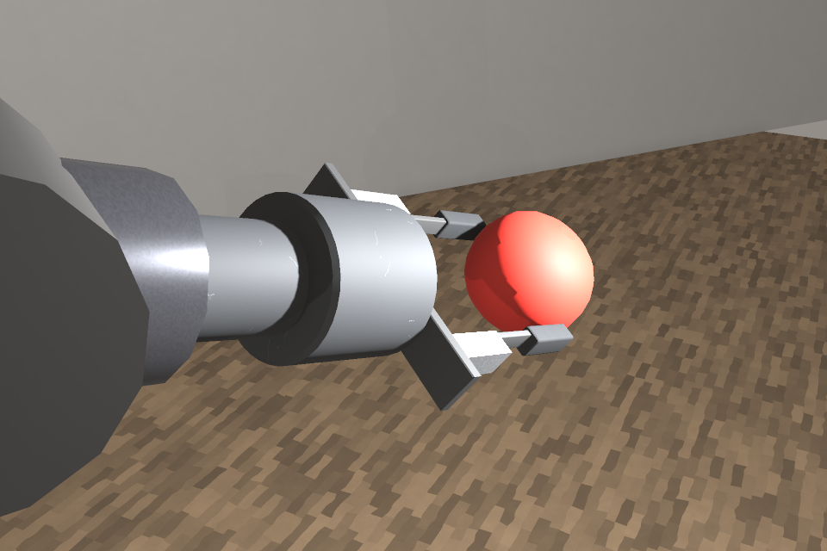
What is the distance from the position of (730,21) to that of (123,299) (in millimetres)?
3814

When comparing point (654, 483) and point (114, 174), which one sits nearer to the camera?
point (114, 174)

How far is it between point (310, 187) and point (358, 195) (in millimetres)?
24

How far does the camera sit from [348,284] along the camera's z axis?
323 mm

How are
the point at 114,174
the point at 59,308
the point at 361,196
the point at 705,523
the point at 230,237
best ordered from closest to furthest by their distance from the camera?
1. the point at 59,308
2. the point at 114,174
3. the point at 230,237
4. the point at 361,196
5. the point at 705,523

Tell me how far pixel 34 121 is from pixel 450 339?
243.7 cm

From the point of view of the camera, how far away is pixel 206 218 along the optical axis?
0.303 m

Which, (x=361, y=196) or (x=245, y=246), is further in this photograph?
(x=361, y=196)

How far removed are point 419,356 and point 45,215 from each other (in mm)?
204

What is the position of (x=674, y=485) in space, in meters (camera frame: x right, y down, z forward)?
(0.530, 0.426, 1.734)

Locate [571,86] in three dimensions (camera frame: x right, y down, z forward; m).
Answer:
(0.619, -0.740, 3.341)

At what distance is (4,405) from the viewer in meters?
0.210

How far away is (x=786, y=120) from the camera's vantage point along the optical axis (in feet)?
13.152

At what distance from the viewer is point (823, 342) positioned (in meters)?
2.250

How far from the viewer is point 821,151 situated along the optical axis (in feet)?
12.131

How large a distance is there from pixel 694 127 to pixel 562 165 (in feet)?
2.325

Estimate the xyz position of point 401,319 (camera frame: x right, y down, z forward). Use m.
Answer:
(-0.005, 0.018, 0.354)

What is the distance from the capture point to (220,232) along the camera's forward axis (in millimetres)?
299

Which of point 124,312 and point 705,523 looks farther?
point 705,523

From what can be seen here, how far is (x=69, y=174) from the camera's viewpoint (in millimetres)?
247

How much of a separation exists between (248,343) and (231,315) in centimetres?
5.2

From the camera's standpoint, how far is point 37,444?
0.716 ft

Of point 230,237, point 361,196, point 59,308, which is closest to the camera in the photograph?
point 59,308
